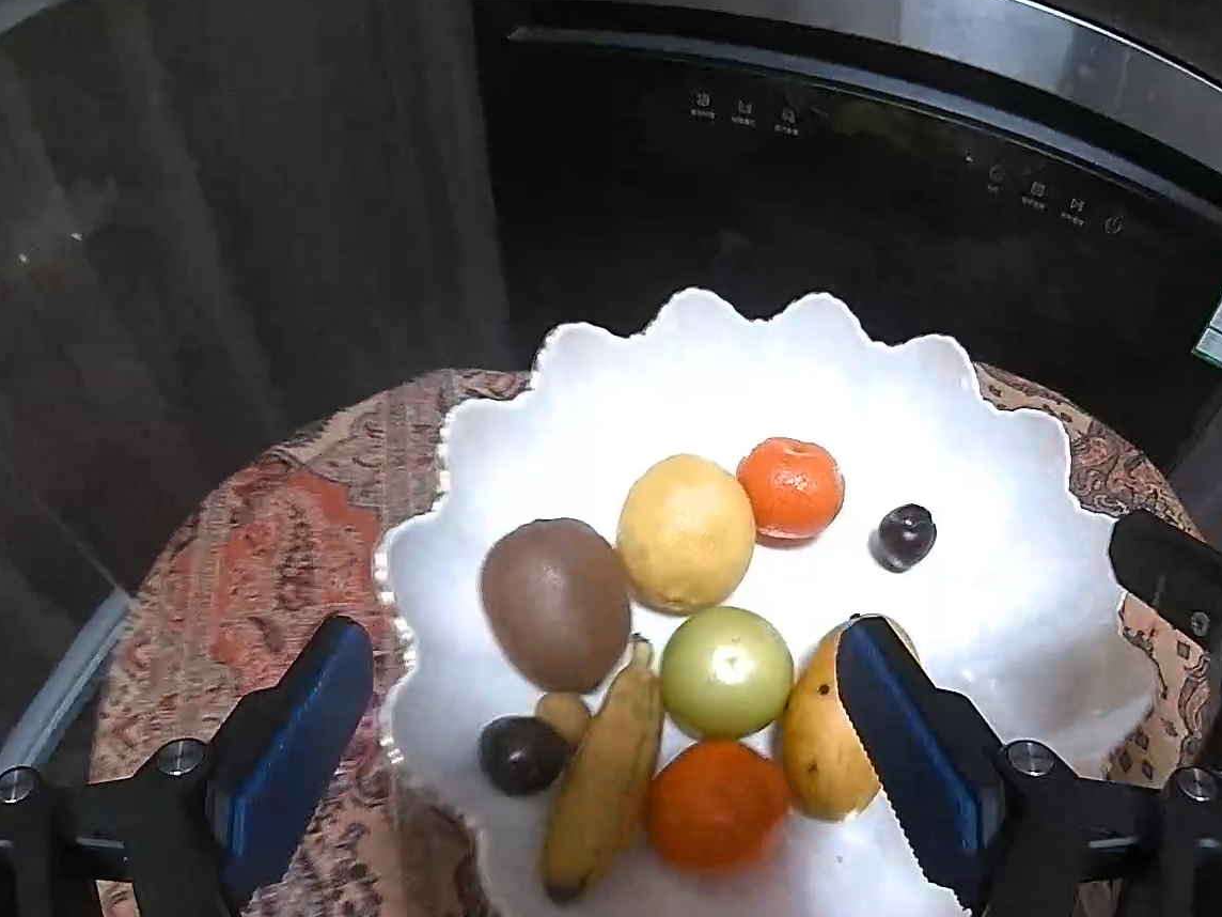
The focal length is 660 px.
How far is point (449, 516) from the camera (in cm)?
23.6
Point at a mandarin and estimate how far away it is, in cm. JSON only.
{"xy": [792, 487], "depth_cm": 25.8}
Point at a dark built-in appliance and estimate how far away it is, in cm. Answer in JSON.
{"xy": [827, 170], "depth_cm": 37.4}
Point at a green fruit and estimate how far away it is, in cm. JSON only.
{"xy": [727, 672], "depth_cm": 20.4}
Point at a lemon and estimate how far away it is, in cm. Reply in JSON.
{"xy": [685, 533], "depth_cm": 23.1}
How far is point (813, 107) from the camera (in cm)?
34.6
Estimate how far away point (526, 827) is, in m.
0.18
